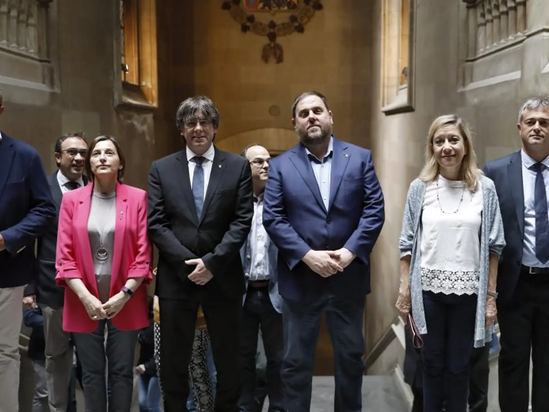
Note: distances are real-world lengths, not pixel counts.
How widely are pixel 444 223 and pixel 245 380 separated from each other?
1400mm

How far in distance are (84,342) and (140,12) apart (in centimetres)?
687

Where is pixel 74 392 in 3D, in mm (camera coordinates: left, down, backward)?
(1140, 1067, -4141)

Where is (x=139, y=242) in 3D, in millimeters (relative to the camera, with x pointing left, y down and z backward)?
(610, 165, -3275)

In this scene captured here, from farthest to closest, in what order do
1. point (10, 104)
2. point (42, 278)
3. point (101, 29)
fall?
1. point (101, 29)
2. point (10, 104)
3. point (42, 278)

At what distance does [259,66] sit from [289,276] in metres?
8.19

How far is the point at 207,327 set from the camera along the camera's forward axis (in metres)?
3.39

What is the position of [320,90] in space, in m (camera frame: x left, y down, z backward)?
(-0.69, -1.75, -11.05)

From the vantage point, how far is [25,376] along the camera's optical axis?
16.6 feet

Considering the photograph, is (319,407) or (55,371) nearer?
(55,371)

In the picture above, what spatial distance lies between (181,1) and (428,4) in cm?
464

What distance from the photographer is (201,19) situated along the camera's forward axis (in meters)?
11.0

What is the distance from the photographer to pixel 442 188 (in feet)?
10.4

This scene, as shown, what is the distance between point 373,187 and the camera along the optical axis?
130 inches

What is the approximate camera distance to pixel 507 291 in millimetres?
3229

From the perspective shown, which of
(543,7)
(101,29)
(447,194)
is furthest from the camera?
(101,29)

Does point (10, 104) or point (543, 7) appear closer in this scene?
point (543, 7)

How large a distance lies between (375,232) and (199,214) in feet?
2.62

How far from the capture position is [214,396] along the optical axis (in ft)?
12.8

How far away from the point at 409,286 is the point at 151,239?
1179 mm

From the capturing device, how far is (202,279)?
10.6 ft

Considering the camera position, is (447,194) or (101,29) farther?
(101,29)

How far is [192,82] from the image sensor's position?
1100 centimetres
